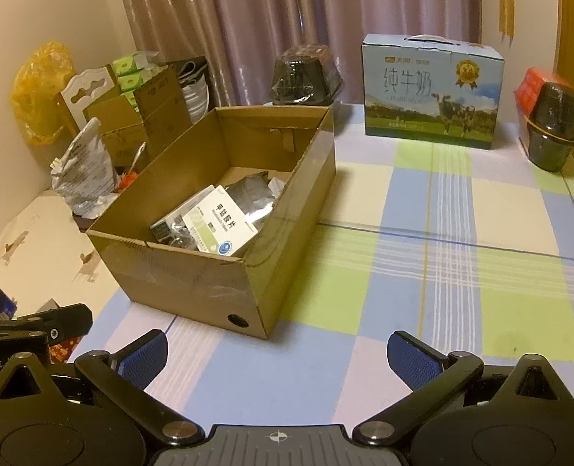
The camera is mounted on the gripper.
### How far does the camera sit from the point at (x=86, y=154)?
approx. 102.9 cm

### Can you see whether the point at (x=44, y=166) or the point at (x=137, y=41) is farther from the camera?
the point at (x=137, y=41)

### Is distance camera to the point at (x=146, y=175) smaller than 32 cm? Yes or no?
no

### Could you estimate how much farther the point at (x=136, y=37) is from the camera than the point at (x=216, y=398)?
approx. 127.7 cm

